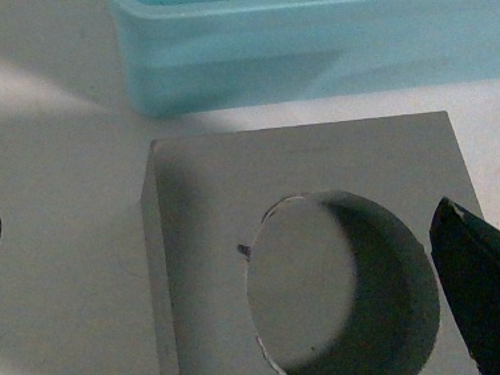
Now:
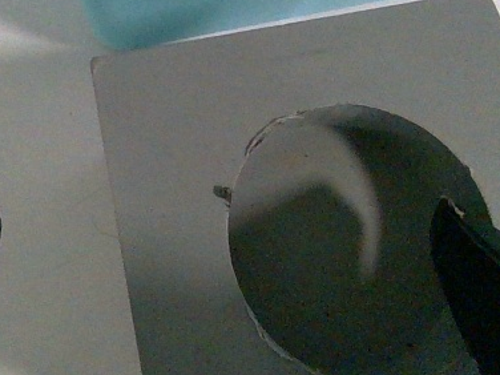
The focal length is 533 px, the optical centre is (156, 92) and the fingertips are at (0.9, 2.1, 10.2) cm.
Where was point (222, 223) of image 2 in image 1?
[243, 273]
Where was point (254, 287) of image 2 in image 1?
[263, 324]
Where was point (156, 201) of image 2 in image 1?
[195, 252]
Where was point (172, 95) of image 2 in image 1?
[209, 173]
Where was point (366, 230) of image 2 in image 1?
[344, 285]
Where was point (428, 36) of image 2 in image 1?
[400, 144]
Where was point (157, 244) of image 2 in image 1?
[195, 286]
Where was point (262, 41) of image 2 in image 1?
[278, 139]
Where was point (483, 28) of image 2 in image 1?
[441, 142]
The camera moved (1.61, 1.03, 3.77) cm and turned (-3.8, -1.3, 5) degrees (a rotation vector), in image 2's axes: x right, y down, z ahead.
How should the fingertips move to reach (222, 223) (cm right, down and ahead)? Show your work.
Same point in image 1: (243, 273)
Lens distortion: small
With the camera's turn undone = (243, 273) rotated by (3.8, 1.3, -5) degrees = (267, 227)
Shift in x = 267 - 222 = 45 px
Pixels from centre = 267 - 156 = 111 px
Depth = (focal length · move right - pixels from centre · move ahead) / shift = (533 · 1.61 - 111 · 3.77) / 45 = (858.13 - 418.47) / 45 = 439.66 / 45 = 9.8 cm
Right of the camera = (x - centre x) · depth / focal length = (222 - 156) · 9.8 / 533 = 1.2 cm
Down from the camera = (y - centre y) · depth / focal length = (223 - 92) · 9.8 / 533 = 2.4 cm
Offset = (right, down, depth) - fingertips = (1.2, 2.4, 9.8) - (0.9, 2.1, 10.2) = (0.3, 0.3, -0.4) cm
Would the fingertips close on that exact spot? yes
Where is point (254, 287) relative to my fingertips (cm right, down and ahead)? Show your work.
Same point in image 1: (263, 324)
Lens distortion: small
With the camera's turn undone = (263, 324) rotated by (3.8, 1.3, -5) degrees = (291, 274)
Shift in x = 291 - 254 = 37 px
Pixels from centre = 291 - 156 = 135 px
Depth = (focal length · move right - pixels from centre · move ahead) / shift = (533 · 1.61 - 135 · 3.77) / 37 = (858.13 - 508.95) / 37 = 349.18 / 37 = 9.4 cm
Right of the camera = (x - centre x) · depth / focal length = (254 - 156) · 9.4 / 533 = 1.7 cm
Down from the camera = (y - centre y) · depth / focal length = (287 - 92) · 9.4 / 533 = 3.4 cm
Offset = (right, down, depth) - fingertips = (1.7, 3.4, 9.4) - (0.9, 2.1, 10.2) = (0.8, 1.3, -0.8) cm
Would the fingertips close on that exact spot? yes
